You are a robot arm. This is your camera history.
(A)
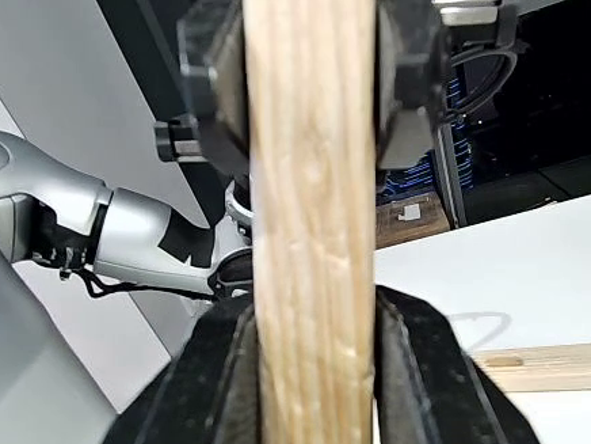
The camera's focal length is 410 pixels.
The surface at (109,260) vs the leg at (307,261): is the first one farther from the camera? yes
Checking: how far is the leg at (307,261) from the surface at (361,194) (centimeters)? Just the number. 1.6
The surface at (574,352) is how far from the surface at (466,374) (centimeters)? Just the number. 37.3
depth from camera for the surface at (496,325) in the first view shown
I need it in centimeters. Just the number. 41.1
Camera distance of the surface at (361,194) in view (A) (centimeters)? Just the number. 7.5
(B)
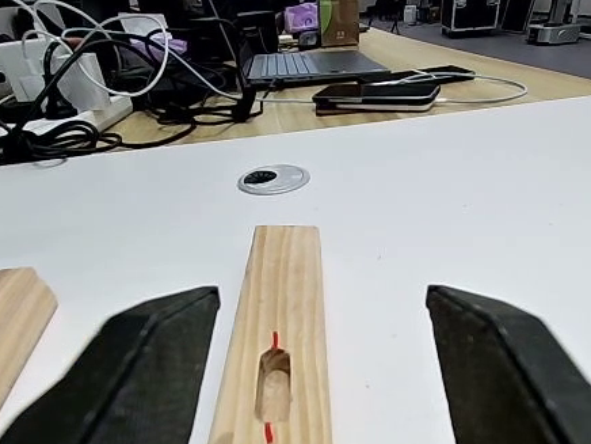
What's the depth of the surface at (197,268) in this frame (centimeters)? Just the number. 23.6
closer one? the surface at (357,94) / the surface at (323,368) surface at (323,368)
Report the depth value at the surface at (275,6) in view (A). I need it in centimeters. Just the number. 7.8
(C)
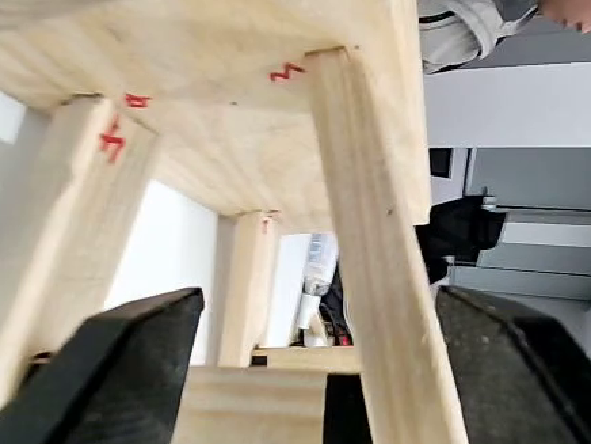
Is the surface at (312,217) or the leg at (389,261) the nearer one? leg at (389,261)
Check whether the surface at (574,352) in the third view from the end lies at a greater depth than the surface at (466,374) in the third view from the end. yes
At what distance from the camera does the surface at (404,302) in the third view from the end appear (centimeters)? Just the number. 7.8
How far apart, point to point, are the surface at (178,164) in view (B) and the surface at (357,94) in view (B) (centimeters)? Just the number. 27.4
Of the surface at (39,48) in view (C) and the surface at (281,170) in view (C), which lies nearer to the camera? surface at (39,48) in view (C)
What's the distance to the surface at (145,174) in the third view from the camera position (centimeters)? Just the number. 18.1
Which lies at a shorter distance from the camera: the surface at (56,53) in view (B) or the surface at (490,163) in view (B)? surface at (490,163) in view (B)
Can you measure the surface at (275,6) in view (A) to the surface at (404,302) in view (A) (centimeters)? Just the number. 5.8
